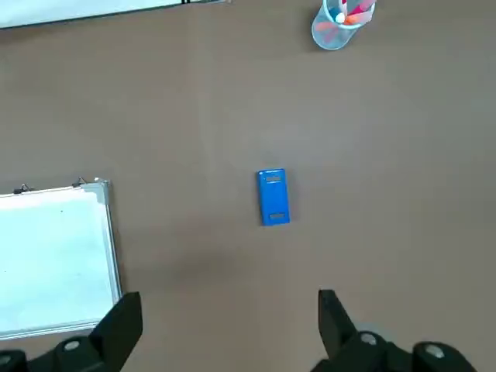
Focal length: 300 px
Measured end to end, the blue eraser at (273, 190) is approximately 4 inches.
